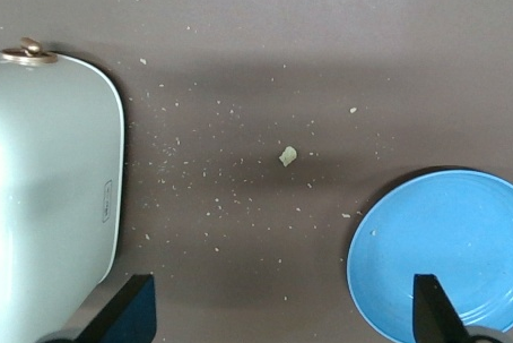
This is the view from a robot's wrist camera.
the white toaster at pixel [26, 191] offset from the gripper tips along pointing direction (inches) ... 4.0
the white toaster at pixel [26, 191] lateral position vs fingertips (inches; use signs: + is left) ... +6.5
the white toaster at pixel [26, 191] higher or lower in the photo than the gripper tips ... higher
